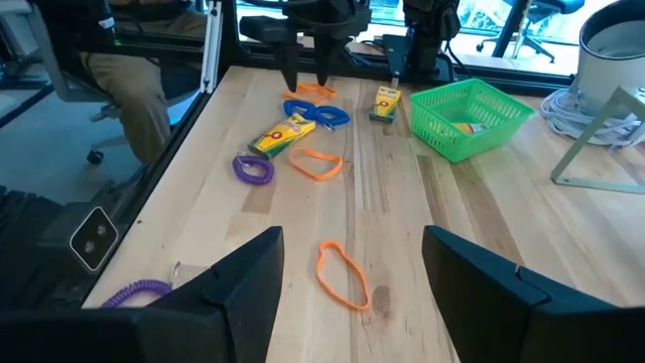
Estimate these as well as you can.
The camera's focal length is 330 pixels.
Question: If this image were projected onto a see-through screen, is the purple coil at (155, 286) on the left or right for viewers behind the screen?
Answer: right

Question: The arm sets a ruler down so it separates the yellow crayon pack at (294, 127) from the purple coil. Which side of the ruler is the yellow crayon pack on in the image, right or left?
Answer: right

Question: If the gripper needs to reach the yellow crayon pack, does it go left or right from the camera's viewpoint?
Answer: left

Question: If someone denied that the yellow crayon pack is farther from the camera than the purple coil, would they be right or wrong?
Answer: wrong

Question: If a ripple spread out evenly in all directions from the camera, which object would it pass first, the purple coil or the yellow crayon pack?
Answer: the purple coil

